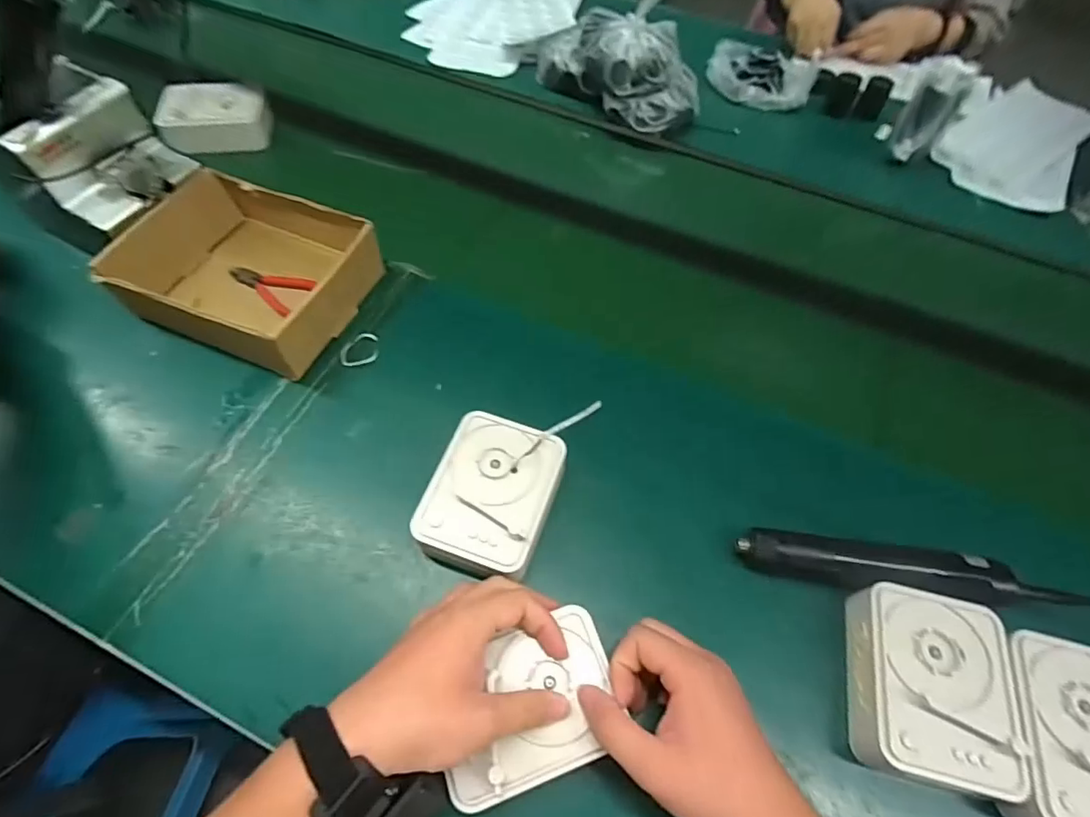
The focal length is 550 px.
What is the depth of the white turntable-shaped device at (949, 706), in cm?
40.2
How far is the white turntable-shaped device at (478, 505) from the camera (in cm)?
47.6
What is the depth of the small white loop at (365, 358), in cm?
57.5
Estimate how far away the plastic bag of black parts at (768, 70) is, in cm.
88.2
